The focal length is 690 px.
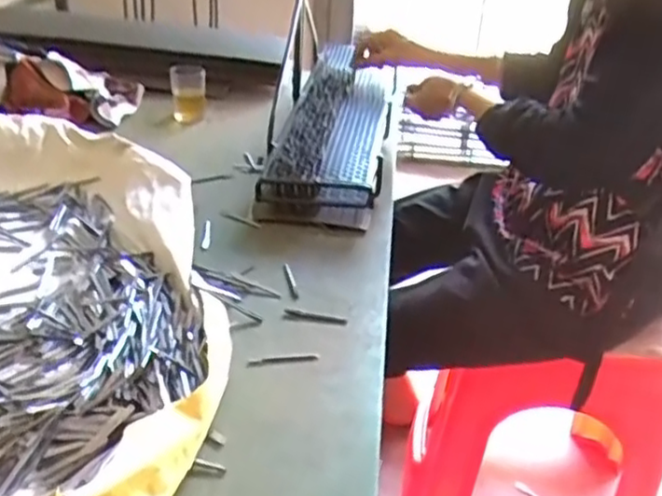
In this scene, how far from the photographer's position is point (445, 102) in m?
1.005

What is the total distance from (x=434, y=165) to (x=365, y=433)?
2344mm

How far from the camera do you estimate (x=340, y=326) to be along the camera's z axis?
731mm

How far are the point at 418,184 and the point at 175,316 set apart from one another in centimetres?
210.0

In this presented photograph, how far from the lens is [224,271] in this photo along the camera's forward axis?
79.9 cm

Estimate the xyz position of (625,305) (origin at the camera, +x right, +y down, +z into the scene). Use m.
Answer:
(0.371, 0.072, 0.870)

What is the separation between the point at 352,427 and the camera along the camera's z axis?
0.605 metres

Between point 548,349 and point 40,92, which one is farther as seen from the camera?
point 40,92

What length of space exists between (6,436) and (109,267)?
0.831ft

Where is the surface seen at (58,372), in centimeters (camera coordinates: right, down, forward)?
(-24.5, 11.2, 62.1)

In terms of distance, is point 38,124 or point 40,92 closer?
point 38,124

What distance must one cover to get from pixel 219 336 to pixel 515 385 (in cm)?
46.9

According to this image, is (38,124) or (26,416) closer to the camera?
(26,416)

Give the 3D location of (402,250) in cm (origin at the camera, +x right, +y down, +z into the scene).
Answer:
(12.0, 0.4, 116.6)

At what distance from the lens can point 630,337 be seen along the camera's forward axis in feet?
3.023

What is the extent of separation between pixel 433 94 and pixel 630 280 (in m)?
0.377

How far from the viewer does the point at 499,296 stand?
2.938ft

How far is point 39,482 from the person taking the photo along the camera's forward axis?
52.2cm

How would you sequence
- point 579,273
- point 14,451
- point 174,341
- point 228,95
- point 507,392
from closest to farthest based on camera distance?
1. point 14,451
2. point 174,341
3. point 579,273
4. point 507,392
5. point 228,95

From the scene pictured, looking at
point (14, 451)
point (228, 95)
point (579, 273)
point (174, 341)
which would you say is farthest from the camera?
point (228, 95)

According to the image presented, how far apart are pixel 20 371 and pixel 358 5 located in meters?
2.432

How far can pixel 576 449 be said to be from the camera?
147.2 centimetres

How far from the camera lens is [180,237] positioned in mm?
798
